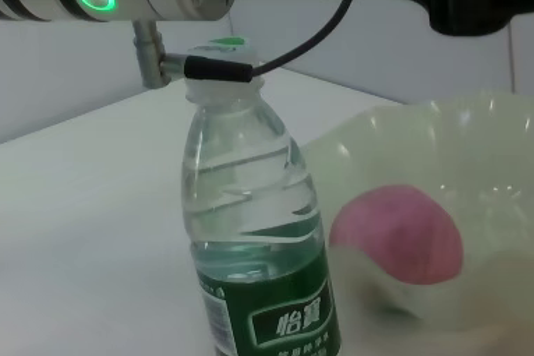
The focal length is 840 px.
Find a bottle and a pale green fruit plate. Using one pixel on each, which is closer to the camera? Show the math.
Bottle: pixel (260, 281), depth ≈ 35.5 cm
Pale green fruit plate: pixel (448, 119), depth ≈ 54.2 cm
Depths: 35.5 < 54.2
Answer: bottle
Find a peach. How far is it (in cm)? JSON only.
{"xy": [395, 236], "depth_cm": 42.3}
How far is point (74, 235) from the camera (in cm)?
62.3
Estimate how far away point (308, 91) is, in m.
0.793
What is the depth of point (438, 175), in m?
0.538
